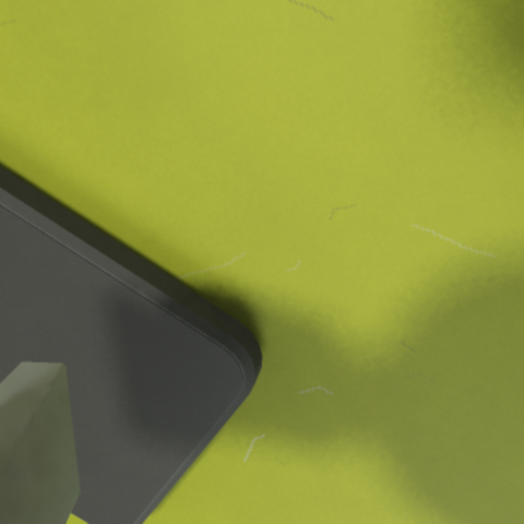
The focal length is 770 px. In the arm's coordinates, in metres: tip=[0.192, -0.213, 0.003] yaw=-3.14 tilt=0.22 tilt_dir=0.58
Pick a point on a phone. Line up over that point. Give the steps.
Phone: at (26, 293)
Going straight down, the gripper lands at: (358, 307)
Error right in the picture: about -0.061 m
Error up in the picture: about -0.001 m
Picture right, in the arm's axes = (cos(yaw), sin(yaw)) = (cos(-3.14), sin(-3.14)) = (-1.000, -0.002)
Picture up, in the arm's axes = (-sin(yaw), cos(yaw)) = (0.002, -1.000)
Move = error right * picture right + error up * picture up = -0.061 * (-1.000, -0.002) + (-0.001) * (0.002, -1.000) = (0.061, 0.001) m
Target = tip + move = (0.192, -0.213) + (0.061, 0.001) = (0.253, -0.212) m
Distance to move = sqrt(0.061^2 + 0.001^2) = 0.061 m
Already lined up (within 0.02 m)? 0.061 >= 0.02, so no
